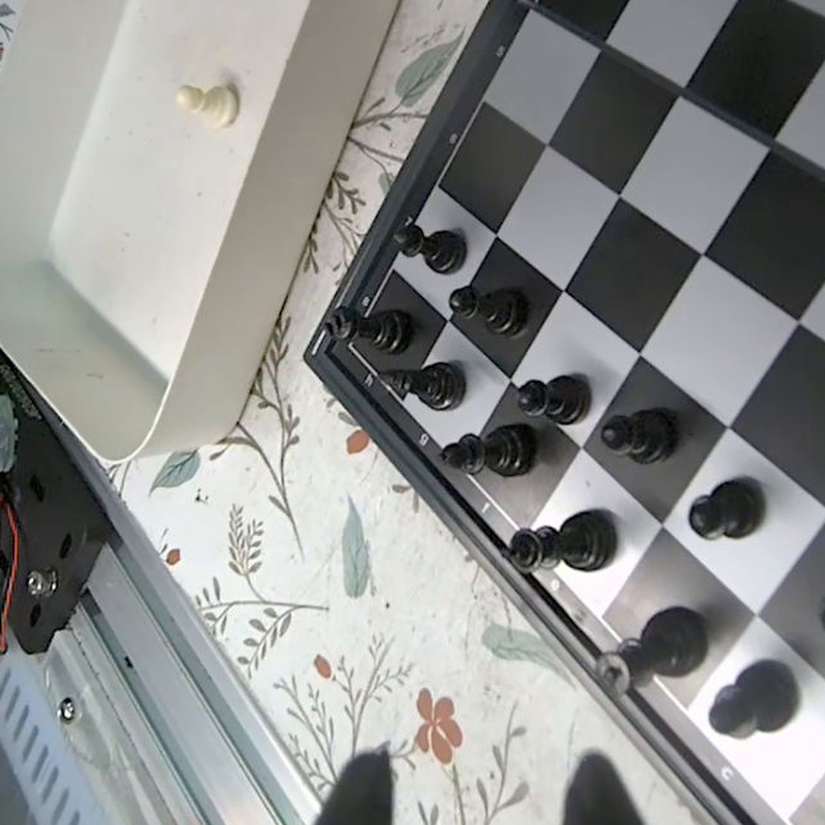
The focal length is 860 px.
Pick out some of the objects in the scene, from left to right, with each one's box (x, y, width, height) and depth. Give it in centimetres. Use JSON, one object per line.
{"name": "black chess piece", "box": [508, 509, 110, 63], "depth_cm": 20.6}
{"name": "black chess piece", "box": [688, 478, 74, 62], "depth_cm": 18.8}
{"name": "black chess piece", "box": [707, 660, 92, 78], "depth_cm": 17.9}

